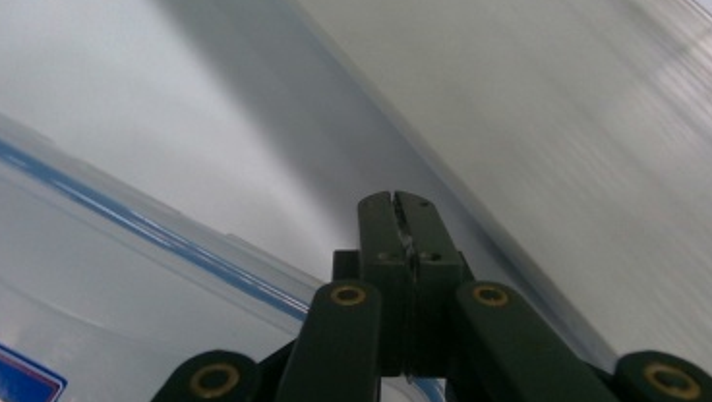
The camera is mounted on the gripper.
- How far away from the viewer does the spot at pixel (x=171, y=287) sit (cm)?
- It's 15.7 cm away.
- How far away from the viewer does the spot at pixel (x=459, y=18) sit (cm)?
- It's 18.5 cm away.
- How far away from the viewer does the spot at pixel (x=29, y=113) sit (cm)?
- It's 17.2 cm away.
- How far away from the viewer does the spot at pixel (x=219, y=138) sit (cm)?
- It's 17.6 cm away.
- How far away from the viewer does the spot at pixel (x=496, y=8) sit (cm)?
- It's 18.8 cm away.
